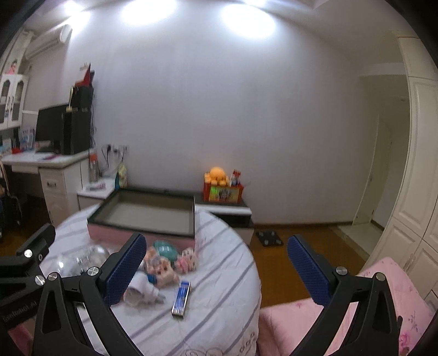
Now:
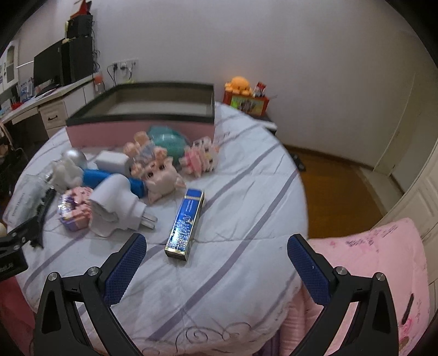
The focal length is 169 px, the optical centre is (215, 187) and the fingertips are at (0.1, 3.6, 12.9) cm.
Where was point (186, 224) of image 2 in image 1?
[182, 300]
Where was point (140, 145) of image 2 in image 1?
[151, 255]
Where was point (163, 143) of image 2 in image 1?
[163, 252]
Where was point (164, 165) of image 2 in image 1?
[167, 267]
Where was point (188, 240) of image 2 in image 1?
[183, 308]
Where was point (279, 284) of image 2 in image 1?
[238, 329]
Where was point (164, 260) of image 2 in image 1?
[171, 317]
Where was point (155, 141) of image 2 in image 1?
[159, 252]
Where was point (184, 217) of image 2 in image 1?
[180, 296]
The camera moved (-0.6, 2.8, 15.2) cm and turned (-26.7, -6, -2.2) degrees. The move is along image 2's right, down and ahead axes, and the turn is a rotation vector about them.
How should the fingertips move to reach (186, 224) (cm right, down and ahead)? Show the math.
In image 1: (182, 300)
Lens distortion: too large to triangulate
Depth by eye ≈ 15.7 cm
Right of the camera = (x - centre x) · depth / focal length = (186 - 215) · 15.7 / 169 = -2.7 cm
Down from the camera = (y - centre y) · depth / focal length = (224 - 187) · 15.7 / 169 = 3.4 cm
From the fingertips = (right, down, depth) - fingertips = (-2.7, 3.4, 15.7) - (0.1, 3.6, 12.9) = (-2.8, -0.2, 2.8) cm
Between the fingers? no
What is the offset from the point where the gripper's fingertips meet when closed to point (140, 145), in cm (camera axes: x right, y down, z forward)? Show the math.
In image 1: (151, 255)
Lens distortion: too large to triangulate
Depth by eye ≈ 17.8 cm
Right of the camera ≈ -8.7 cm
Down from the camera ≈ -5.0 cm
From the fingertips = (right, down, depth) - fingertips = (-8.7, -5.0, 17.8) - (0.1, 3.6, 12.9) = (-8.8, -8.6, 4.9) cm
Between the fingers? no
